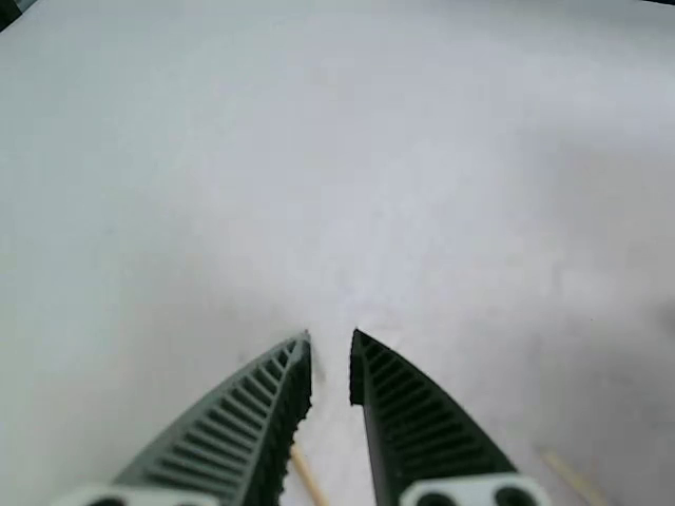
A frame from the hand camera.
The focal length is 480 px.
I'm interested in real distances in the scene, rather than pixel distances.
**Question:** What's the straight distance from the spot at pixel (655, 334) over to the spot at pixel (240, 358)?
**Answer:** About 18.9 cm apart.

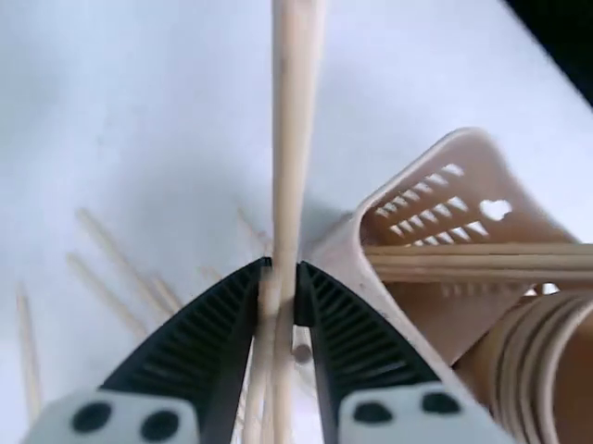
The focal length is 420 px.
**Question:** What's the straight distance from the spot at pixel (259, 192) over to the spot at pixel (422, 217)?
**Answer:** About 12.6 cm apart.

